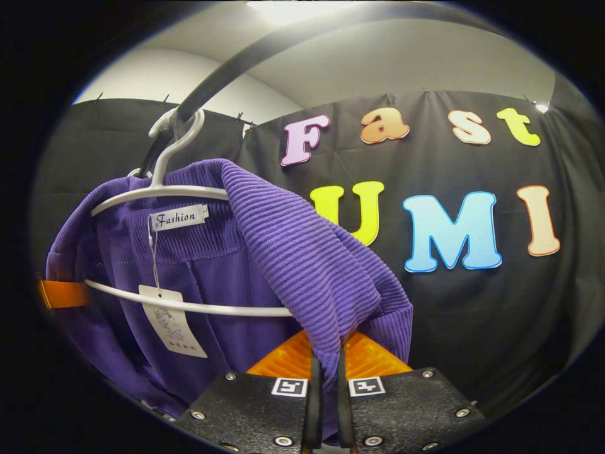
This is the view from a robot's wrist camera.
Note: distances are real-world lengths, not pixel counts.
Now find how far pixel (390, 116) is from pixel (324, 144).

36.0 centimeters

Next: pixel (324, 144) or pixel (488, 269), which is closer to the camera?

pixel (488, 269)

Give me the depth of pixel (445, 115).

60.8 centimeters

Please determine how far apart pixel (445, 115) and pixel (426, 251) are.

71.2 centimeters

What depth does the camera see pixel (390, 116) at?

74.5 centimeters

depth of pixel (426, 251)

61.8 centimeters

How distant is pixel (369, 171) from pixel (488, 269)?

64.6 centimeters

Ranking pixel (369, 171) and pixel (367, 87) by distance from the camera, which comes out farther?

pixel (367, 87)

